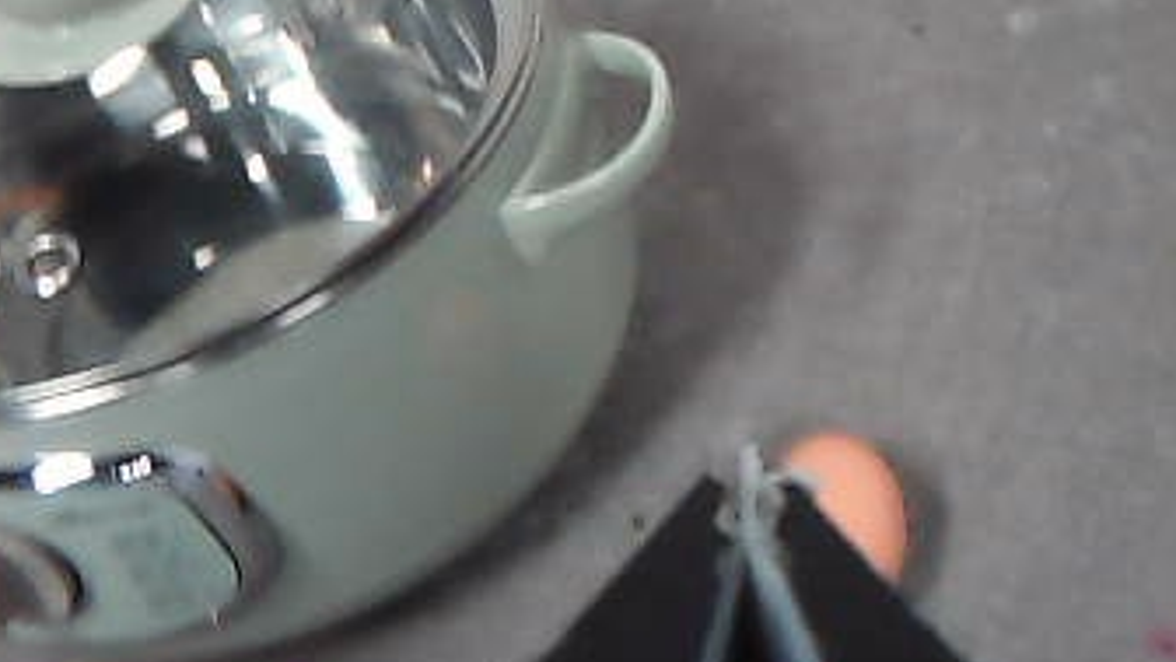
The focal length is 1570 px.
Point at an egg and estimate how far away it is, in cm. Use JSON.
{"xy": [855, 488], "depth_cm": 43.2}
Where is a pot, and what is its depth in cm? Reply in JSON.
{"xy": [162, 253], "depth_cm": 53.1}
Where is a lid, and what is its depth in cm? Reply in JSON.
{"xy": [85, 148], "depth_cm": 51.6}
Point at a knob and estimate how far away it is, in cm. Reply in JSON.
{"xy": [1, 579], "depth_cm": 39.1}
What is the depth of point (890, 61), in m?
0.601
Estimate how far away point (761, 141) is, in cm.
58.2
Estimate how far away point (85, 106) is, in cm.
50.9
